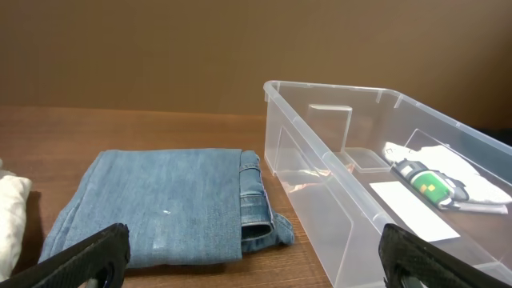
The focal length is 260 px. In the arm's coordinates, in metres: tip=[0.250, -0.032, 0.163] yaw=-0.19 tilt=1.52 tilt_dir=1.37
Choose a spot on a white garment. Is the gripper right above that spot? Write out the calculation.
White garment: at (14, 185)
Going straight down, the gripper lands: below the image
Offset right in the image ≈ -0.262 m
Offset up in the image ≈ 0.170 m
Image right, in the arm's axes = (cos(yaw), sin(yaw)) = (cos(-0.19), sin(-0.19)) = (0.982, -0.189)
Image up, in the arm's axes = (-sin(yaw), cos(yaw)) = (0.189, 0.982)
Move = offset right · image right + offset up · image up = -0.262 · (0.982, -0.189) + 0.170 · (0.189, 0.982) = (-0.225, 0.216) m
Target = tip + move = (0.250, -0.032) + (-0.225, 0.216) = (0.025, 0.184) m
Distance to move = √((-0.225)² + 0.216²) = 0.312 m
Lined up (within 0.02 m)? 0.312 ≥ 0.02, so no
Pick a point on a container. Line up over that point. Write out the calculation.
Container: at (334, 123)
Going straight down, the gripper lands: below the image
Offset right in the image ≈ 0.163 m
Offset up in the image ≈ 0.385 m
Image right, in the arm's axes = (cos(yaw), sin(yaw)) = (cos(-0.19), sin(-0.19)) = (0.982, -0.189)
Image up, in the arm's axes = (-sin(yaw), cos(yaw)) = (0.189, 0.982)
Move = offset right · image right + offset up · image up = 0.163 · (0.982, -0.189) + 0.385 · (0.189, 0.982) = (0.233, 0.347) m
Target = tip + move = (0.250, -0.032) + (0.233, 0.347) = (0.483, 0.315) m
Distance to move = √(0.233² + 0.347²) = 0.418 m
Lined up before the move (within 0.02 m)? 0.418 ≥ 0.02, so no
